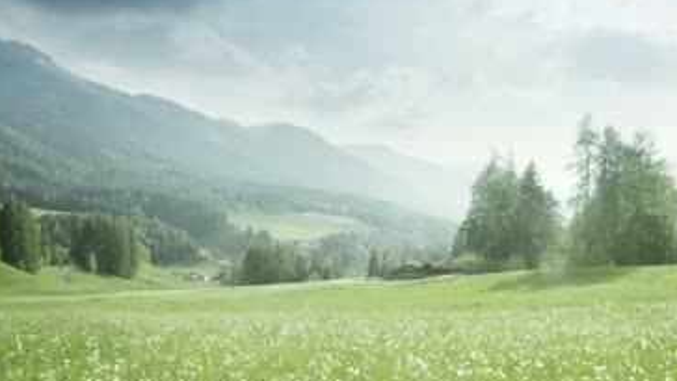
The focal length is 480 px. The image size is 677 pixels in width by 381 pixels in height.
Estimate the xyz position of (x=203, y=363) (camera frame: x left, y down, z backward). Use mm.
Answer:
(2757, 3653, -10499)

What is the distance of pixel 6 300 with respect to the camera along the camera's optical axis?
196 ft

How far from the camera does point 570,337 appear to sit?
12369mm

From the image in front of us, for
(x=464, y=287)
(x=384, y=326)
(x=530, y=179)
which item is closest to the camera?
(x=384, y=326)

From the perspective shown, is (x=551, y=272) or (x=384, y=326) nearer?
(x=384, y=326)

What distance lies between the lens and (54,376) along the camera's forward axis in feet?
30.1

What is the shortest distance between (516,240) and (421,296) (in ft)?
117

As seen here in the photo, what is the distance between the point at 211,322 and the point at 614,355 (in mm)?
17413

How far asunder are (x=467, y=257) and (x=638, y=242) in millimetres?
25619

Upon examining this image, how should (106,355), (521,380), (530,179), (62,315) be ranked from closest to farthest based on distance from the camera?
(521,380) → (106,355) → (62,315) → (530,179)

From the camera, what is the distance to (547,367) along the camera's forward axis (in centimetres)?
885

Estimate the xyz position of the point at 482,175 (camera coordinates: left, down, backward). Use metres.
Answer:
(-23.56, -2.32, -76.05)

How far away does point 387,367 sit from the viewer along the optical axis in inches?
370

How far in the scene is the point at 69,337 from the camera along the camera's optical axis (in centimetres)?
1538

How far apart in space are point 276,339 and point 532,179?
6615 cm

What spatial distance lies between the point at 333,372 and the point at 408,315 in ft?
51.8

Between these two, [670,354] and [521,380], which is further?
[670,354]

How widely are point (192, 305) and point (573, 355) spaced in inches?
1555

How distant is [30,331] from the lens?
17.9 m

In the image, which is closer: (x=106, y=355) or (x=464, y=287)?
(x=106, y=355)

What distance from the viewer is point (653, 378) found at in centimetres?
742

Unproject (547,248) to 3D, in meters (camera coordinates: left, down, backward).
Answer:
(-33.37, 9.20, -73.01)

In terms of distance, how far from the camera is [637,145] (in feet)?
185
